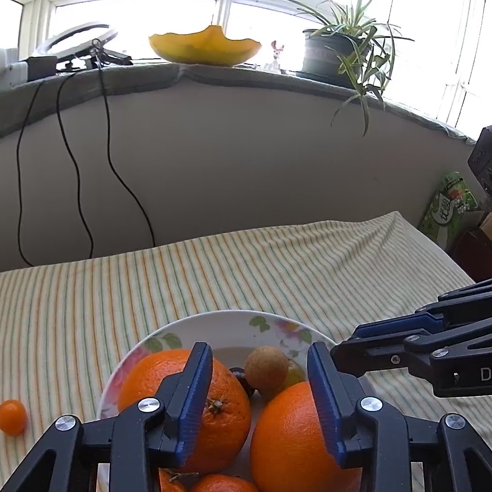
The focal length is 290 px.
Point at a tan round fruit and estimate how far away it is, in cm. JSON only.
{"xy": [266, 369], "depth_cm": 16.5}
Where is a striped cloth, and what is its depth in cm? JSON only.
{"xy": [54, 301], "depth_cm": 22.2}
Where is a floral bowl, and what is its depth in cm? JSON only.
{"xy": [228, 322], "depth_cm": 21.1}
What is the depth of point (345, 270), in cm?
32.7
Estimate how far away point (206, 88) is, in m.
0.343
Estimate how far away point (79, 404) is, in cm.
16.2
